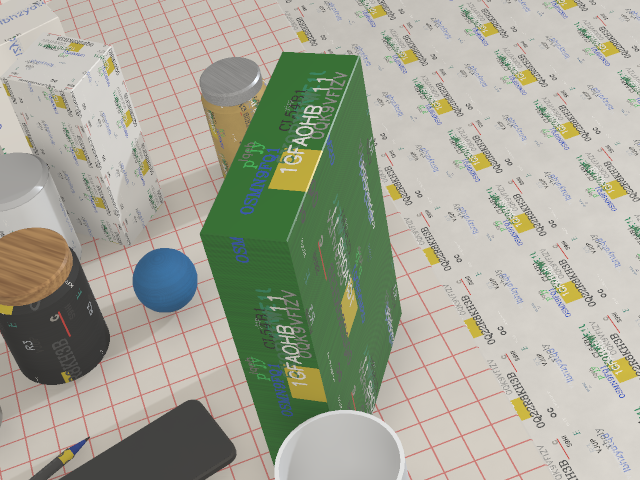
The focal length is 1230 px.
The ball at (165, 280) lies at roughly 41.3 inches from the camera.
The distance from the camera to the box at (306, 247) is 30.4 inches.
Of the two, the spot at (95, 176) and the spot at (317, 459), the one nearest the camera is the spot at (317, 459).
